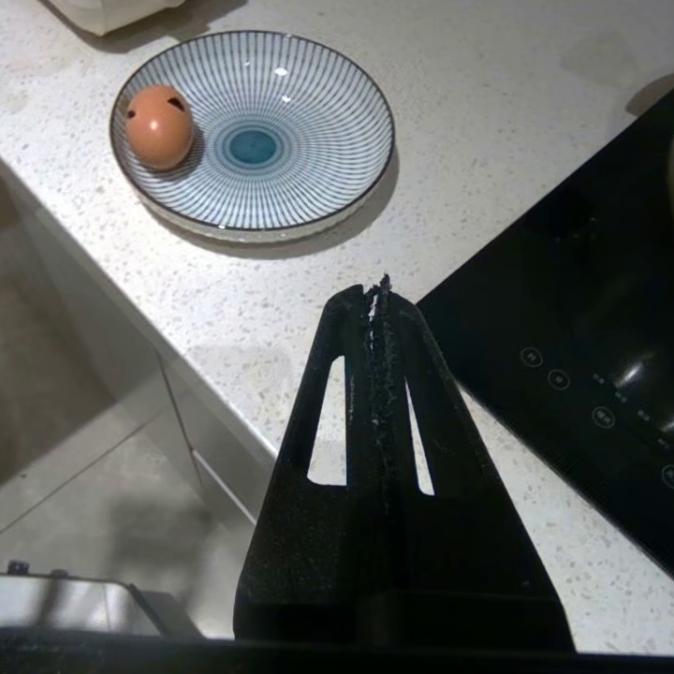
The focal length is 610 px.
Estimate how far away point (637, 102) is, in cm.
46.8
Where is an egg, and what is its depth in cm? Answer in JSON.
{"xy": [160, 132], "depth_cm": 36.2}
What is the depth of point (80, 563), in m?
1.055
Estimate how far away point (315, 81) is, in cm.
42.6
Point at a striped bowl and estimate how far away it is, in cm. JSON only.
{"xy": [281, 171], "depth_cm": 39.6}
